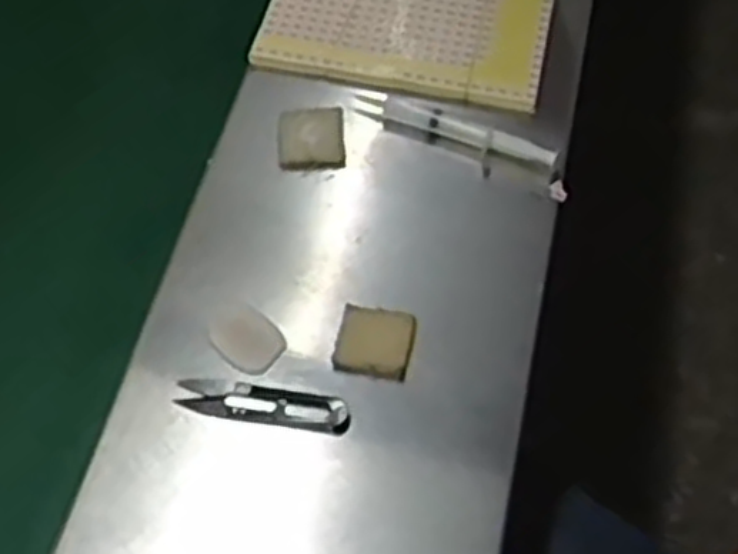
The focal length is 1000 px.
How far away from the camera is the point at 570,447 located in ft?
4.304

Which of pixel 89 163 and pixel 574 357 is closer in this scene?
pixel 89 163

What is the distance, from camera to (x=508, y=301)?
63.6cm

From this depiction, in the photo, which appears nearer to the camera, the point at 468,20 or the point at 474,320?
the point at 474,320

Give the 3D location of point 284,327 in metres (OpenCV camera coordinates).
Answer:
(-0.053, 0.032, 0.628)

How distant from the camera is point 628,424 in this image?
4.451ft

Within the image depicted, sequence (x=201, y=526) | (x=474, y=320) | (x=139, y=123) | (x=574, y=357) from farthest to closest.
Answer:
1. (x=574, y=357)
2. (x=139, y=123)
3. (x=474, y=320)
4. (x=201, y=526)

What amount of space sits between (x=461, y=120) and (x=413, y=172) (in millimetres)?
50

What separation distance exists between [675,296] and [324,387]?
3.232ft

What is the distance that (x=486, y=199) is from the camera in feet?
2.261

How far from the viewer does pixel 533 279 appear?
2.127 feet

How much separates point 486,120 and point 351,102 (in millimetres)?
99

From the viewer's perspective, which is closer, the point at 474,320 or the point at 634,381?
the point at 474,320

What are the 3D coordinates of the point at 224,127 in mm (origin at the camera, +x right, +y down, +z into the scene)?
(-103, -106, 715)

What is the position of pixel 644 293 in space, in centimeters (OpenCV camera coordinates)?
(39.7, 2.4, 142.9)

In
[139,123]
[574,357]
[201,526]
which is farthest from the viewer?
[574,357]

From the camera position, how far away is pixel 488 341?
0.618 meters

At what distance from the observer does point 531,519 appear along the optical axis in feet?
2.110

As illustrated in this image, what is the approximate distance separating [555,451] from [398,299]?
748 millimetres

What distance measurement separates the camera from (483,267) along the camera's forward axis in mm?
650

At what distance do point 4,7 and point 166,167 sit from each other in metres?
0.167

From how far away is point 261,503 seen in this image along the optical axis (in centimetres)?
56.9

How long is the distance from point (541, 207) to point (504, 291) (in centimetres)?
7.6
